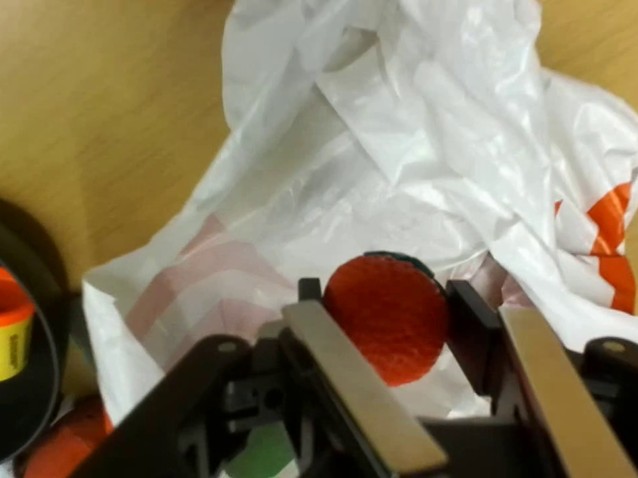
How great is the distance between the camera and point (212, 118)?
0.887 ft

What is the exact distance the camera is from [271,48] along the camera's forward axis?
220mm

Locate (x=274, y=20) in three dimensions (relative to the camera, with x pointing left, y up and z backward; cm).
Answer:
(2.0, 9.6, -21.5)

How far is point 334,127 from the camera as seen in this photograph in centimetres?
26.6

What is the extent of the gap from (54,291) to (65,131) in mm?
90

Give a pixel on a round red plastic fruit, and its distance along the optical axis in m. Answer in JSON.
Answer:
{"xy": [391, 322], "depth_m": 0.148}

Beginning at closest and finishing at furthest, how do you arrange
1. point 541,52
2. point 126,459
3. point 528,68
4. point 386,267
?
point 126,459, point 386,267, point 528,68, point 541,52

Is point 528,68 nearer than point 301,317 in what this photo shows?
No

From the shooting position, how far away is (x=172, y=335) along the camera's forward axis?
11.36 inches

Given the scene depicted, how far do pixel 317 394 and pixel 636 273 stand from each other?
0.996ft

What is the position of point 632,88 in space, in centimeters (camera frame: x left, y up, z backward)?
(-17.2, 8.3, -27.7)

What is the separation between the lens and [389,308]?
0.489ft

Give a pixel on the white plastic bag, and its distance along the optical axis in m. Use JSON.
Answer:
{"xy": [361, 193], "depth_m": 0.285}

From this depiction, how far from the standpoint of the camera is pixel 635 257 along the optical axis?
1.044ft

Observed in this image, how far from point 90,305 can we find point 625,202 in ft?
0.834

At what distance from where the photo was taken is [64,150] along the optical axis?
0.272 m

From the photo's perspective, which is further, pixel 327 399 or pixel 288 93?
pixel 288 93

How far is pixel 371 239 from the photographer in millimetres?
296

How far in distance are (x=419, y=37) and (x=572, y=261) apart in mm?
132
